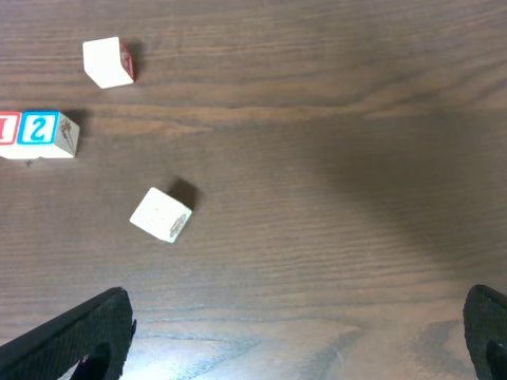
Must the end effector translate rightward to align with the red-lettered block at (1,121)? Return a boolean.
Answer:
false
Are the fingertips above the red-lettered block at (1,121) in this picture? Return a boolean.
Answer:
False.
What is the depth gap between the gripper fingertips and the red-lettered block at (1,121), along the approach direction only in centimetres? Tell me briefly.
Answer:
19.6 centimeters or so.
